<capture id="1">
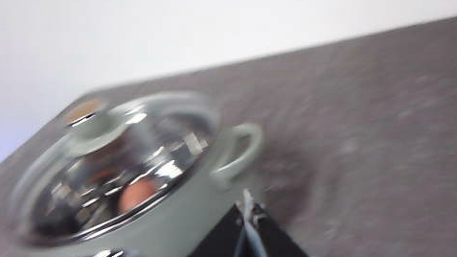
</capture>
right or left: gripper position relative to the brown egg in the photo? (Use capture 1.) right
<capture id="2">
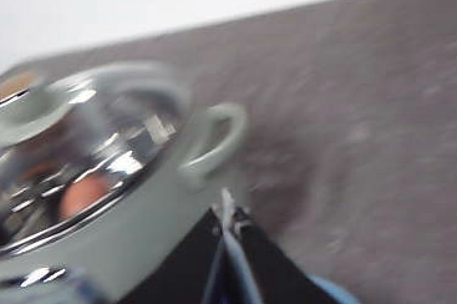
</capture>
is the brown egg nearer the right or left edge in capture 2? left
